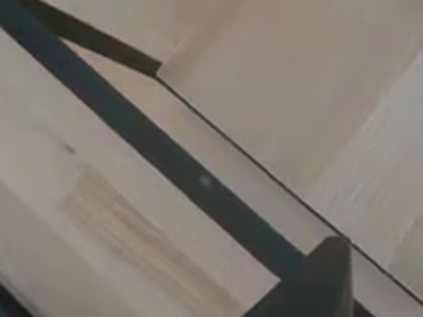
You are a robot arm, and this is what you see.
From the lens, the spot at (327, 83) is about 13.5 in away.
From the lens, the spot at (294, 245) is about 14.9 in away.
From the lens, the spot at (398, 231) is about 12.6 in away.
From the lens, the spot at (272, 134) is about 13.9 in away.
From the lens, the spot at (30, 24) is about 18.6 in away.
